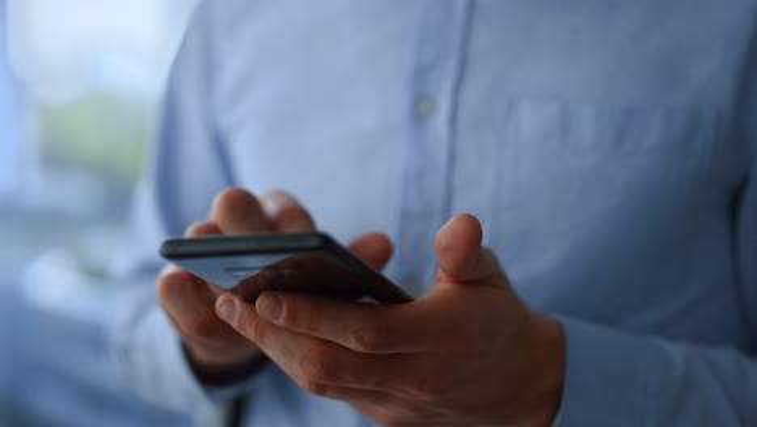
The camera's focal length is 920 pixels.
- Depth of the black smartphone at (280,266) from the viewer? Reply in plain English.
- Roughly 380 mm from the viewpoint.
